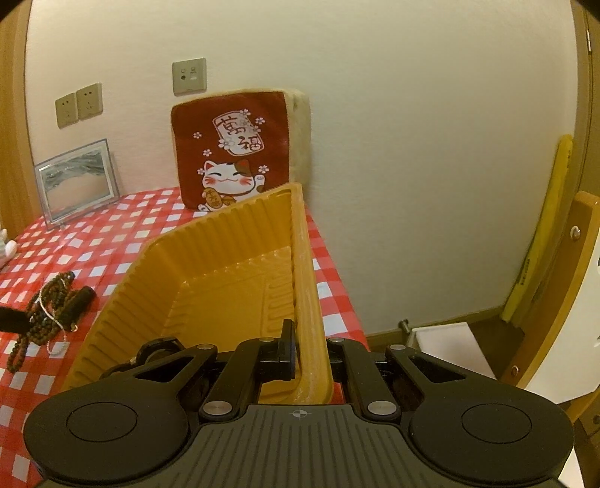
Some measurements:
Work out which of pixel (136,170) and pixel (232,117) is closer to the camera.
pixel (232,117)

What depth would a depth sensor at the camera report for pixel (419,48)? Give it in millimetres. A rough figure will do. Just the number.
560

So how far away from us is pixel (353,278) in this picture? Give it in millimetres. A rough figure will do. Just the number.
963

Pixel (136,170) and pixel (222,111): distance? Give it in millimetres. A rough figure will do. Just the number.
377

